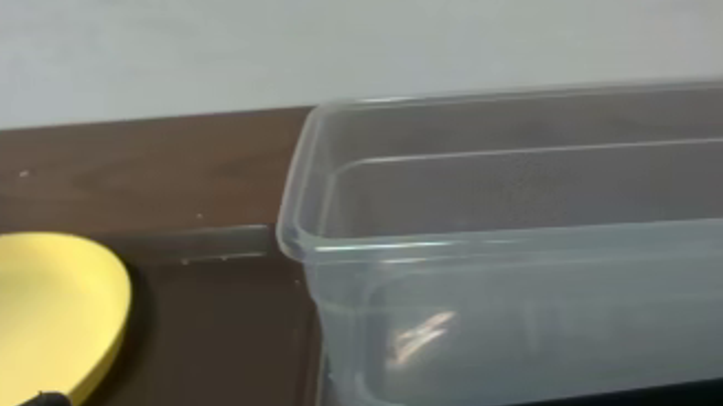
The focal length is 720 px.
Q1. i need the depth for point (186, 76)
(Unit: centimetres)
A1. about 61.1 cm

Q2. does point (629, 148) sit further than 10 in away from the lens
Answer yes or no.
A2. yes

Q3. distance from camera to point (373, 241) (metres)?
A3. about 0.250 m

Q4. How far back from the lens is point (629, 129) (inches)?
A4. about 13.8 in

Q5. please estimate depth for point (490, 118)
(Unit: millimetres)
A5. about 351 mm

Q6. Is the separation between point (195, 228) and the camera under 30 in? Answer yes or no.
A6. yes

